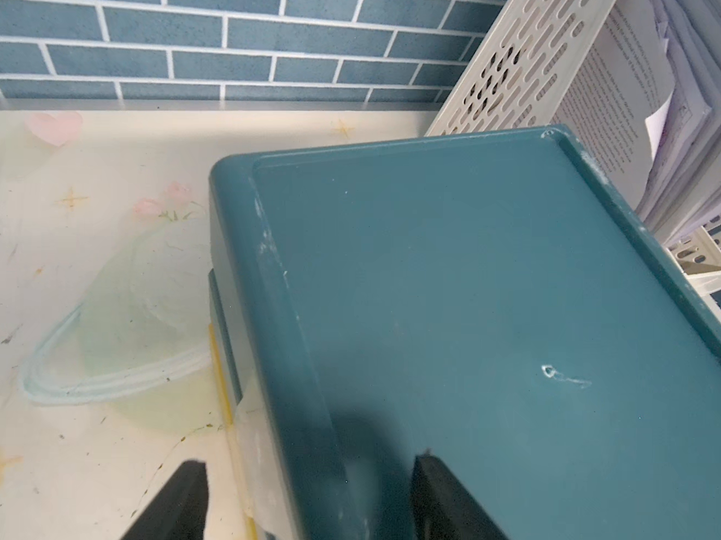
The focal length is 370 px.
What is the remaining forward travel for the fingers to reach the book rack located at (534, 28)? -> 32.4 centimeters
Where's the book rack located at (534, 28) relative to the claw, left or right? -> right
